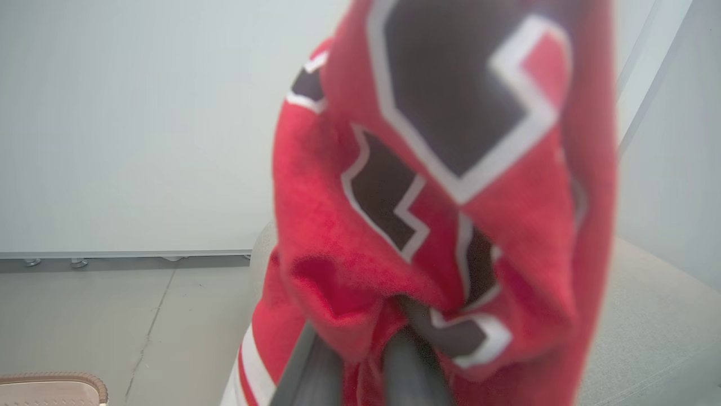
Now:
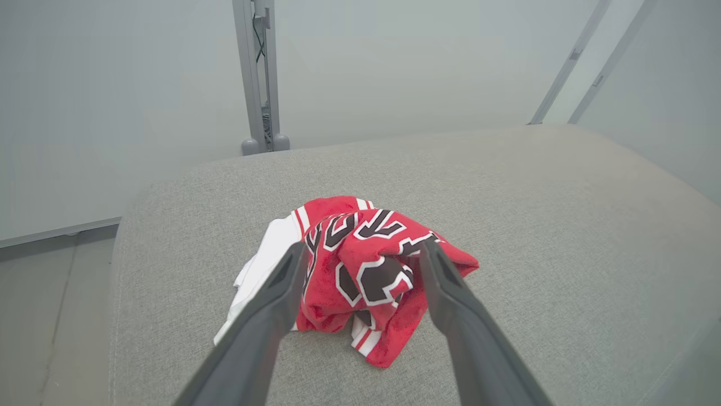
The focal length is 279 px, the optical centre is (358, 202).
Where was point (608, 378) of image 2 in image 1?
[621, 335]
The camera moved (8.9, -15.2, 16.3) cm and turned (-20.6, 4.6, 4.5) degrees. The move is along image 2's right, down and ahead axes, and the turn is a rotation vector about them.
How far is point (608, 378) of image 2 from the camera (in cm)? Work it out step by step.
In image 1: (621, 335)
Lens distortion: too large to triangulate
Depth ≈ 24.4 cm
